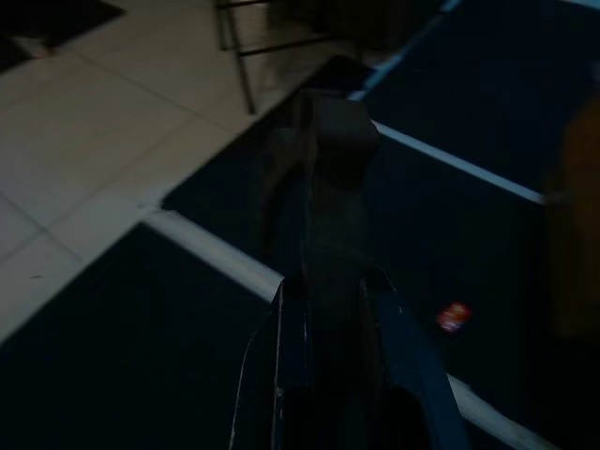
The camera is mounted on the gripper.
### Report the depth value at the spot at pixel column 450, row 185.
39.9 inches.

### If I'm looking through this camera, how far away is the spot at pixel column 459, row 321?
30.7 inches.

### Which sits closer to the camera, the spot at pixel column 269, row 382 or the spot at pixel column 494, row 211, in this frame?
The spot at pixel column 269, row 382.

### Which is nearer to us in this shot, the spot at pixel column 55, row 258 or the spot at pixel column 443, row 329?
The spot at pixel column 443, row 329.

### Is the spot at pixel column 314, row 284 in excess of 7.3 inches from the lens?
No.

